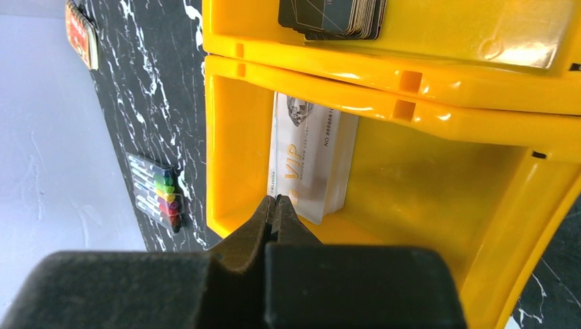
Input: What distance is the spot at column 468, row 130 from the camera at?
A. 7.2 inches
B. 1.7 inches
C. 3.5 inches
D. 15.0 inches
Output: C. 3.5 inches
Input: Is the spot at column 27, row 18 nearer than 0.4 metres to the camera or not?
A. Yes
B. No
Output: B. No
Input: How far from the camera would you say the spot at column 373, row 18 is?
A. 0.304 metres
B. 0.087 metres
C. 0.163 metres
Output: C. 0.163 metres
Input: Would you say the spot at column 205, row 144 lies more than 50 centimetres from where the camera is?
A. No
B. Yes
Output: A. No
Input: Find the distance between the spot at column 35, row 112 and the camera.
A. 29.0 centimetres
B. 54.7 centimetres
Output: B. 54.7 centimetres
